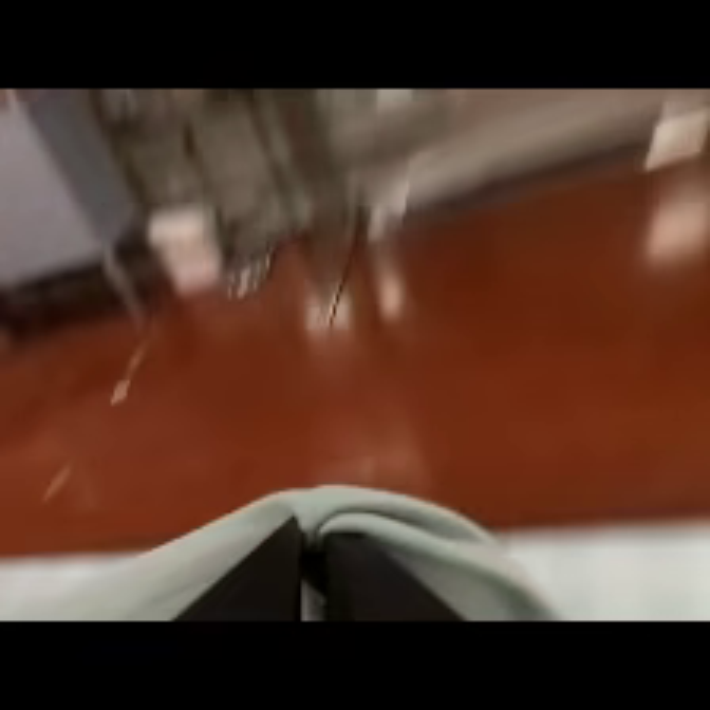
- From this vantage point, how far off is point column 318, row 356?
- 1.073 m
- Point column 277, row 565 — depth?
- 0.158 m
- Along the viewing direction, how far away is point column 664, row 584?
- 0.624 m
- Checking: how far is point column 559, row 179 from my camera right now?
- 1.242 m
- I'd like the distance from the camera to point column 23, row 267.
- 1.492 m
